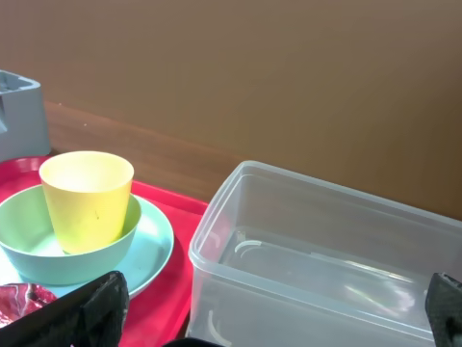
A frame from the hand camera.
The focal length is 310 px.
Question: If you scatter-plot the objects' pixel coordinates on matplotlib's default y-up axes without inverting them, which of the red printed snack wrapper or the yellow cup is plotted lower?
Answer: the yellow cup

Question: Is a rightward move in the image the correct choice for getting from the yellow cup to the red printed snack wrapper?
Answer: no

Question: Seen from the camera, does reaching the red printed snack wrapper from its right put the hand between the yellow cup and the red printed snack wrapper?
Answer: yes

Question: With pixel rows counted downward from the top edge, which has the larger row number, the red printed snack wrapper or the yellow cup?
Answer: the red printed snack wrapper

